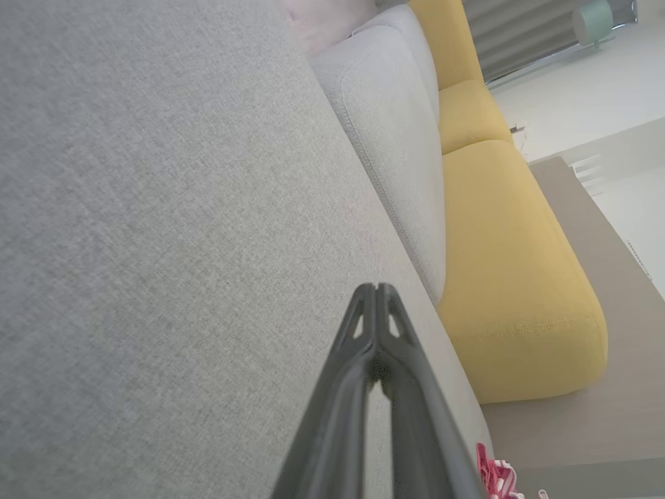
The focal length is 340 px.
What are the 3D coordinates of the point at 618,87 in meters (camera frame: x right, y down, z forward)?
(1.788, -1.027, 1.904)

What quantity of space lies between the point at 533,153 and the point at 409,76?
1154mm

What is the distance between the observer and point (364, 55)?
0.756 m

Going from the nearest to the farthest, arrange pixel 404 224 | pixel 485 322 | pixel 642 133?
pixel 404 224 < pixel 485 322 < pixel 642 133

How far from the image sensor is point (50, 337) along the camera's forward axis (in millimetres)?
120

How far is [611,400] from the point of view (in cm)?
73.8

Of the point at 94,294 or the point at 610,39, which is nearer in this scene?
the point at 94,294

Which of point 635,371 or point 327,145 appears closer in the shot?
point 327,145

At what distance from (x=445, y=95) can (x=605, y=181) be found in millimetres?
1213

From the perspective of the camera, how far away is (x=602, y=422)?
2.337 ft

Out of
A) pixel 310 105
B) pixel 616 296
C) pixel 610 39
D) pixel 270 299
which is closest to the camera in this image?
pixel 270 299

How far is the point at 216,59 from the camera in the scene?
9.08 inches

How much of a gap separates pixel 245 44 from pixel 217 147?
4.48 inches

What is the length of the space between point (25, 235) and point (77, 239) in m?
0.015

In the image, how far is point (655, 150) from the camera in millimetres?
1562

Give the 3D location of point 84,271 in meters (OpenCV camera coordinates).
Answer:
(-0.090, 0.008, 0.133)

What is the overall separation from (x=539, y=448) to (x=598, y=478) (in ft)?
0.528

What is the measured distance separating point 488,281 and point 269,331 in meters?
0.765

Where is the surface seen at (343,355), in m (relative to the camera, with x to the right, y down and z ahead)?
(0.003, 0.024, 0.075)

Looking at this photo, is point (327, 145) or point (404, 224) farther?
point (404, 224)

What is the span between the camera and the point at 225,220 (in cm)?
19.4

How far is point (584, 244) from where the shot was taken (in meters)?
1.164

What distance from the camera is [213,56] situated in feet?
0.748
